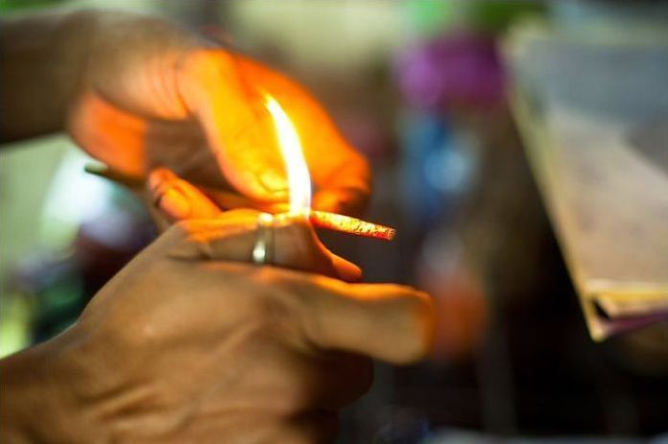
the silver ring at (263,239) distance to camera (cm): 39.8
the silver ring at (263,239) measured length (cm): 1.9
